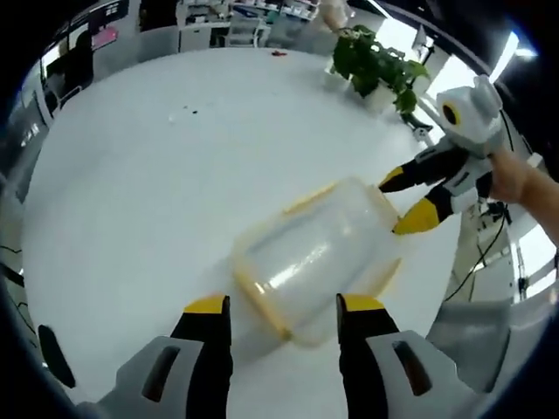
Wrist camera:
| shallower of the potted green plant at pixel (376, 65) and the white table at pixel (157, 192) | The white table |
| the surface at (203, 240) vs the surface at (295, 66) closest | The surface at (203, 240) |
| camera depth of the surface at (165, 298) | 14.9cm |
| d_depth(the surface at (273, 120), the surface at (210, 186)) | 10.6cm |
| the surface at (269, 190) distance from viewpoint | 25.0cm |
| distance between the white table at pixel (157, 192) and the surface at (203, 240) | 9.5cm |
